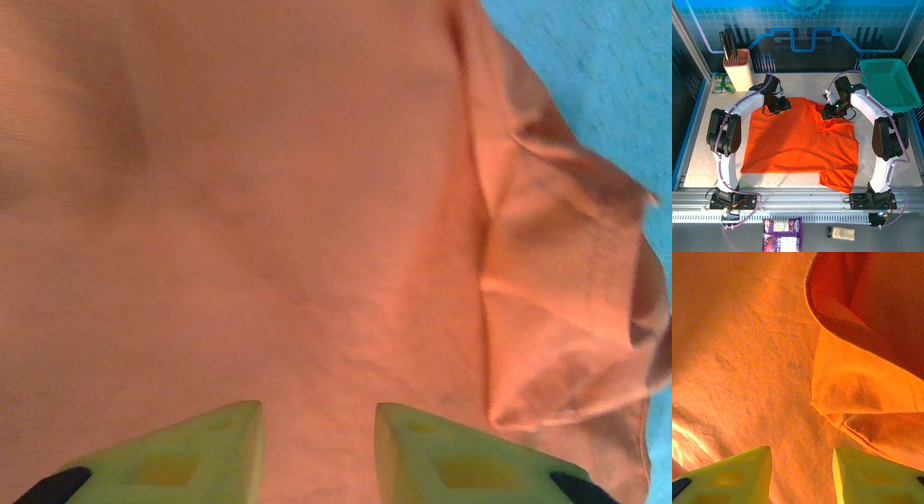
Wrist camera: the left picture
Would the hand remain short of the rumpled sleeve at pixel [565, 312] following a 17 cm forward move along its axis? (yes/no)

No.

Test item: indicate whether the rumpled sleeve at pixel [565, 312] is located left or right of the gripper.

Right.

